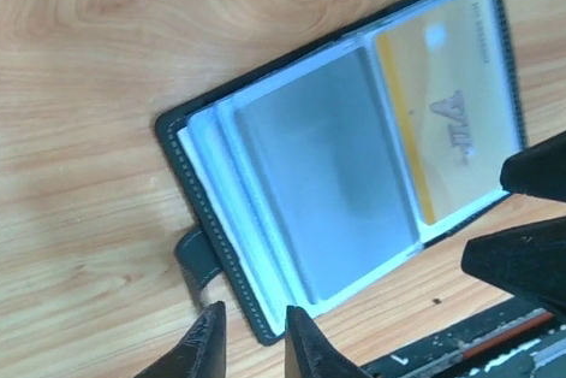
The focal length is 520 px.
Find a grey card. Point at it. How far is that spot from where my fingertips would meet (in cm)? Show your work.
Where the fingertips would meet: at (255, 317), depth ≈ 14.9 cm
Grey card: at (331, 179), depth ≈ 20.2 cm
Forward = object depth − fingertip depth = 20.2 − 14.9 = 5.3 cm
Right of the fingertips ≈ 2.9 cm
Down from the fingertips ≈ -4.7 cm
Total distance = √(forward² + right² + down²) = √(5.3² + 2.9² + (-4.7)²) = 7.7 cm
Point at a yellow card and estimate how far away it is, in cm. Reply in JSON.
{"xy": [460, 106], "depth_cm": 21.9}
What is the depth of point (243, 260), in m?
0.203
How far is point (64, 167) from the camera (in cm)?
17.3
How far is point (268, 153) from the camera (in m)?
0.191
